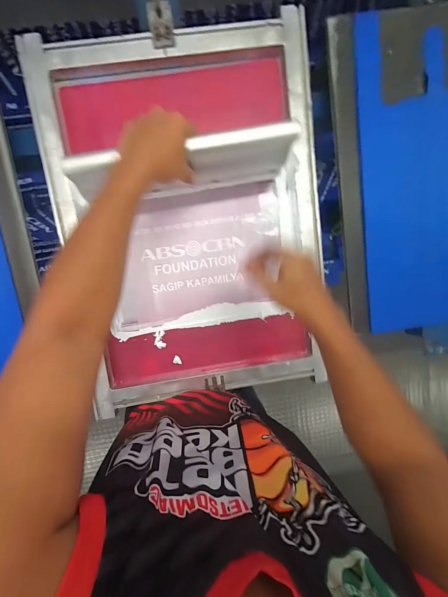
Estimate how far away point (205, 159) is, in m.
0.39
